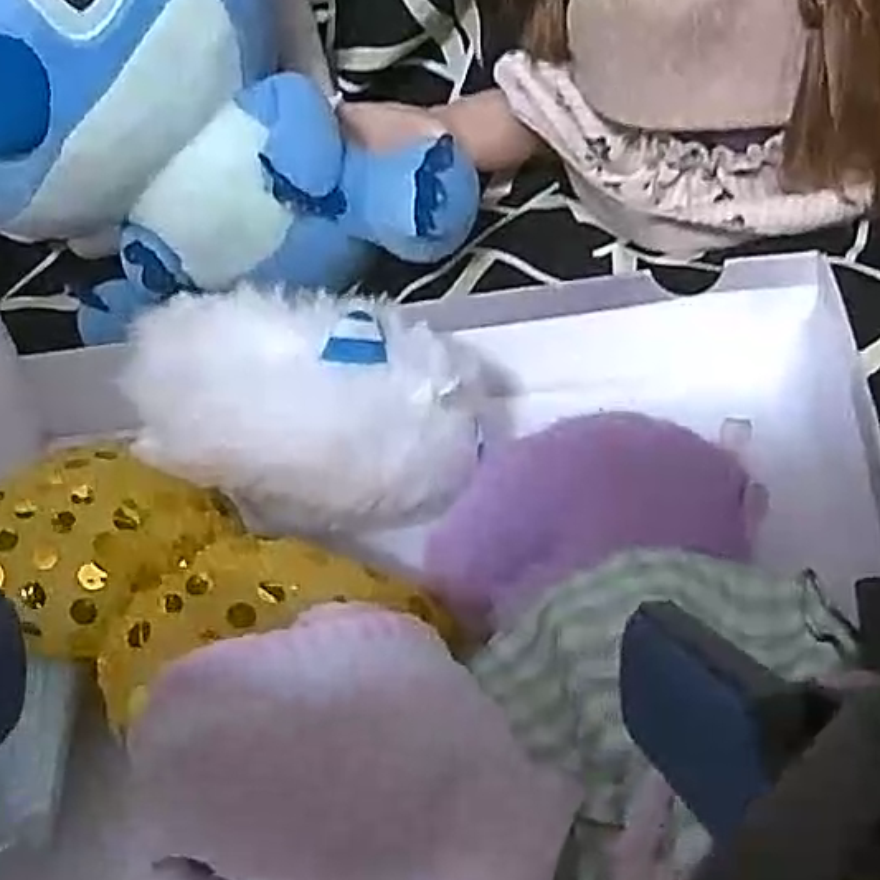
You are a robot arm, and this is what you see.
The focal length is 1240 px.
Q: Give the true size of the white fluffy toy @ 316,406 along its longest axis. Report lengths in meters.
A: About 0.077 meters, I think.
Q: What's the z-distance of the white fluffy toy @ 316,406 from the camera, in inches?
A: Around 10.1 inches.
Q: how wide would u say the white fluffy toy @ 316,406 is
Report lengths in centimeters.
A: Maybe 5.1 centimeters.
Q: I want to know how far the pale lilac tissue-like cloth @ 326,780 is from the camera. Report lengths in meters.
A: Roughly 0.170 meters from the viewpoint.
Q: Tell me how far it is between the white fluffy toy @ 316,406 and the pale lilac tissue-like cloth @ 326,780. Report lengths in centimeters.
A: Estimated: 9.8 centimeters.
